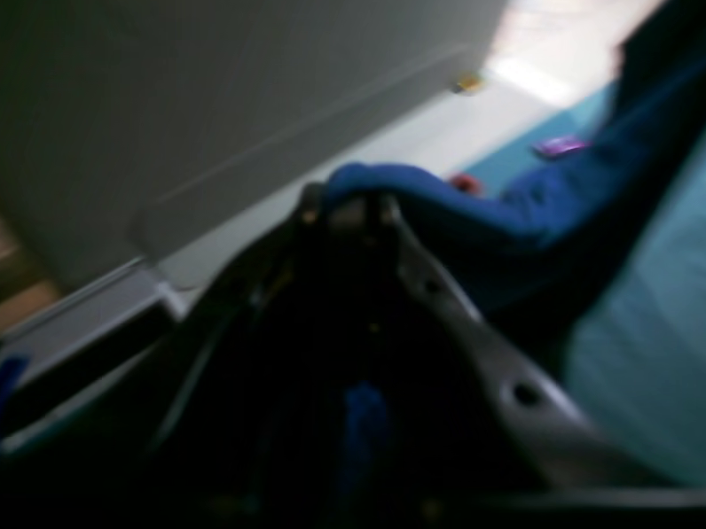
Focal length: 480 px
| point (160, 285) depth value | 56.5 centimeters |
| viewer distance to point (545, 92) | 79.3 centimeters |
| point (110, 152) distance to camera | 42.9 centimeters |
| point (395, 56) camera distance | 61.5 centimeters |
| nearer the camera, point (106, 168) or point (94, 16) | point (94, 16) |
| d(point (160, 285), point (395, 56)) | 41.0 centimeters |
